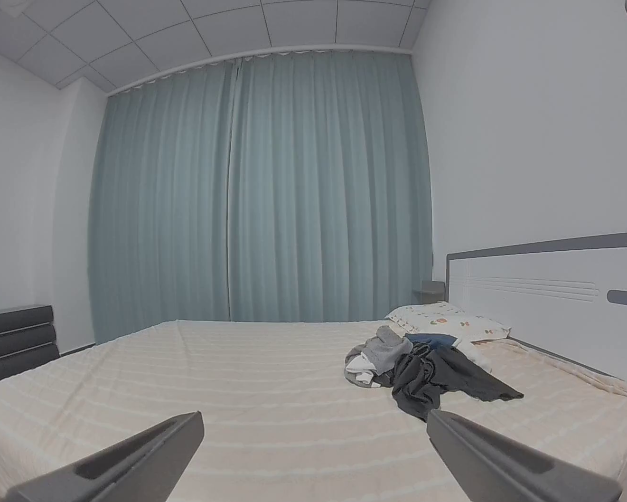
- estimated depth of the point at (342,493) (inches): 10
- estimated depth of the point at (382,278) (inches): 77
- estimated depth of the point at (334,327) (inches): 58
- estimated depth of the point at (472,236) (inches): 53
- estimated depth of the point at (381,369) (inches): 25
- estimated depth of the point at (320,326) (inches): 60
